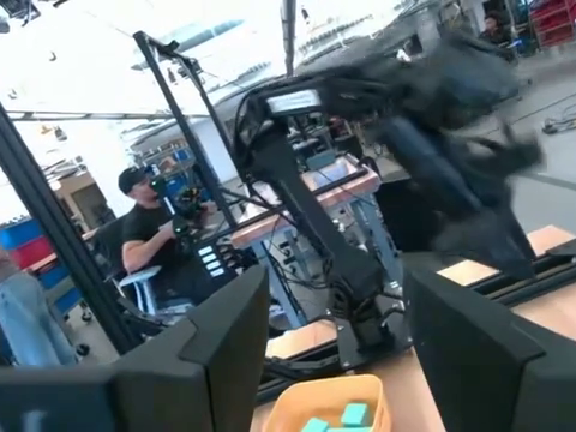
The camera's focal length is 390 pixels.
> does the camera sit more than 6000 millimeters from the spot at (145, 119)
no
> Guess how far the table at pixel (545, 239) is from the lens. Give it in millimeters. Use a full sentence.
Relative to the camera, the table at pixel (545, 239) sits at a depth of 677 millimeters.
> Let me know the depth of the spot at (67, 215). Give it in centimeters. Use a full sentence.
Along the camera's viewing axis, the spot at (67, 215) is 58.7 centimeters out.
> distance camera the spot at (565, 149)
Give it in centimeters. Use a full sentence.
From the viewpoint of this photo, the spot at (565, 149) is 324.3 centimeters away.
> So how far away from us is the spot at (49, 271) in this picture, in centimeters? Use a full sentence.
The spot at (49, 271) has a depth from the camera of 359.2 centimeters.
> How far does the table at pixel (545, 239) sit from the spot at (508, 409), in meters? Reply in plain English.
Straight-line distance, the spot at (508, 409) to the table at pixel (545, 239): 0.753 meters.
